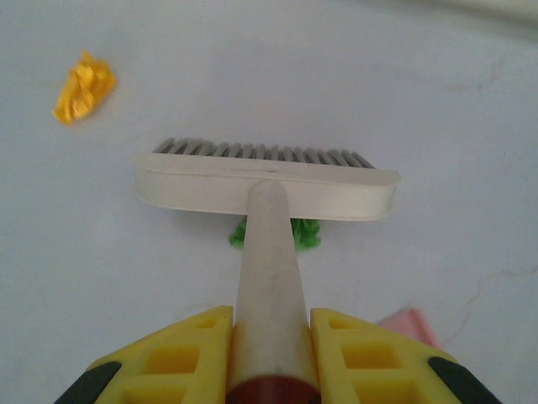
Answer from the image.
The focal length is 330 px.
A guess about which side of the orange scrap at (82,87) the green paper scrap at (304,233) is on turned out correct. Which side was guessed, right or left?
Right
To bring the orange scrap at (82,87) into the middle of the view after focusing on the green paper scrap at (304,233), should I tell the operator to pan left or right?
Left
